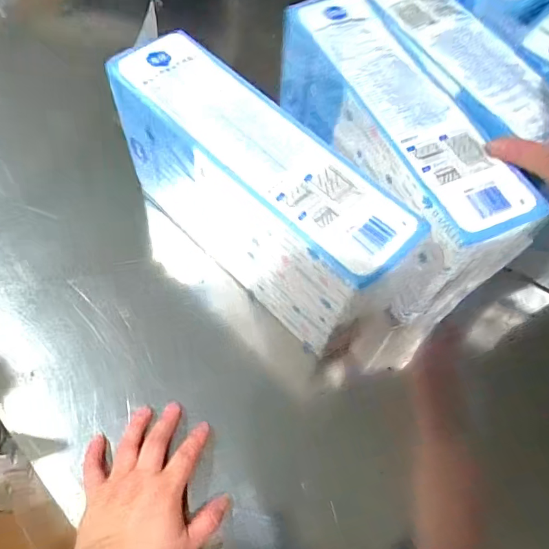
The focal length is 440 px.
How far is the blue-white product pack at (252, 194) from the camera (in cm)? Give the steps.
Endpoints: (114, 57), (389, 308)
Physical size ≈ 36.7 cm
Size in the image = √((389 - 114)² + (308 - 57)²) = 372 px
Depth = focal length × physical size / size in the image = 440 × 36.7 / 372 = 43.4 cm
